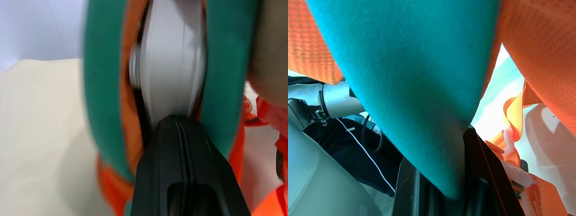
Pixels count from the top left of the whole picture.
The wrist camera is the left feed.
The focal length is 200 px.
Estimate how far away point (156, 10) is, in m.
0.07
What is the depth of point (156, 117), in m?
0.09
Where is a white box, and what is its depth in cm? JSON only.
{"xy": [169, 69], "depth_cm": 7.7}
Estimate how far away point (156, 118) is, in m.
0.09
